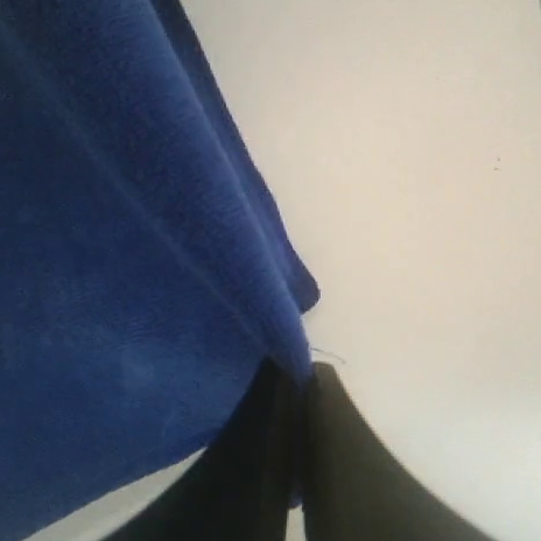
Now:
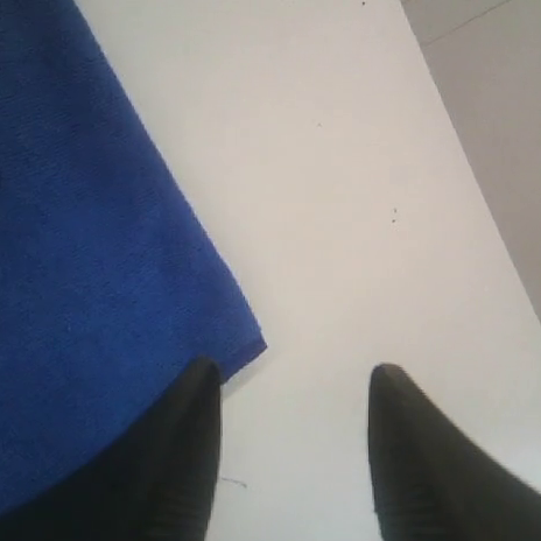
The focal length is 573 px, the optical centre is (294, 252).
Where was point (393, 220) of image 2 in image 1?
[498, 170]
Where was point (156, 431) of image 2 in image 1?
on the gripper
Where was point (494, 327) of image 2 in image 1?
out of view
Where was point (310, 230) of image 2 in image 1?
[422, 171]
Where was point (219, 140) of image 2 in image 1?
[353, 91]
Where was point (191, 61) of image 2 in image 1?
[337, 24]
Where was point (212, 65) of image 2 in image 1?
[353, 28]
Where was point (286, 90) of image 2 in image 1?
[413, 49]
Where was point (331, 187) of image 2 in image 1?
[444, 136]
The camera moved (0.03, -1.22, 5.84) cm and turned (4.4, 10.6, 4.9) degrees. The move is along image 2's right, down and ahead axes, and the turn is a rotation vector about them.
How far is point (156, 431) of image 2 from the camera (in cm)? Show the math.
Same point in image 1: it moves with the camera, so can't triangulate
Depth by eye ≈ 8.6 cm
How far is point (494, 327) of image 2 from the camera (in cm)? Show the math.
Same point in image 1: out of view, so can't triangulate
Depth by eye ≈ 34.3 cm
